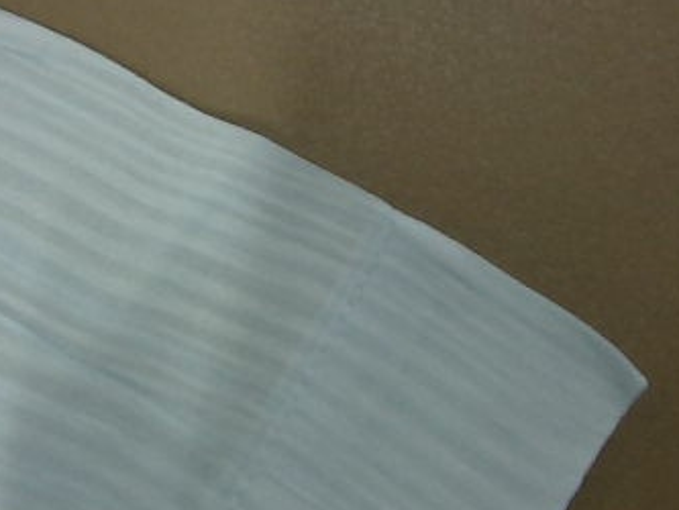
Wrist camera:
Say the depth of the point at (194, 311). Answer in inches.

About 6.4 inches.

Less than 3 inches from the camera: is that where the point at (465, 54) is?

No.

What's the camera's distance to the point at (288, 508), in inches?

About 6.3 inches.

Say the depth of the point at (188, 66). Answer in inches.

About 6.5 inches.

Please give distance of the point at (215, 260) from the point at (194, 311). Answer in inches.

About 0.4 inches.

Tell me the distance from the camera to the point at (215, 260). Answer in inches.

About 6.4 inches.

